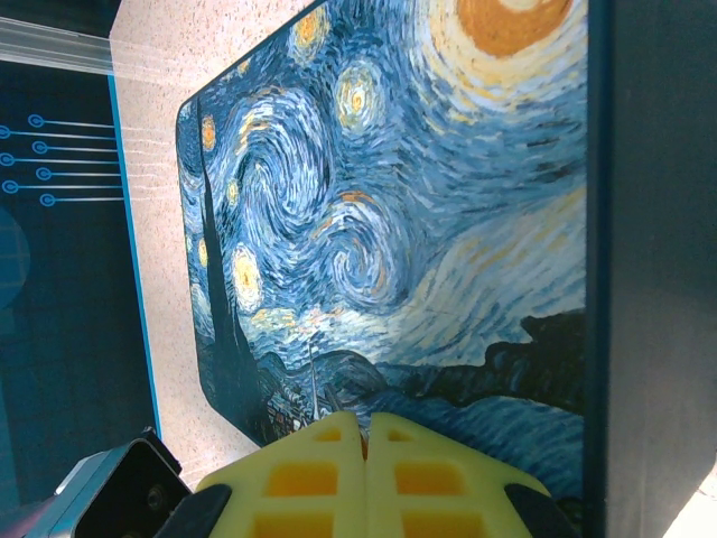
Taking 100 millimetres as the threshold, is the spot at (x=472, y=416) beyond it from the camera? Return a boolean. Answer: False
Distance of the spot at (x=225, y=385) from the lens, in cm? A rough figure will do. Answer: 18 centimetres.
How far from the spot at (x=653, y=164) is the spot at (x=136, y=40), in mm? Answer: 577 millimetres.
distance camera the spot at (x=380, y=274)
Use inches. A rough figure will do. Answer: 4 inches.
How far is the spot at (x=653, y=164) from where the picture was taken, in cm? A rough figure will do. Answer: 6 centimetres.
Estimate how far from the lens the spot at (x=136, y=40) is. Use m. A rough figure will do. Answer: 0.49 metres.
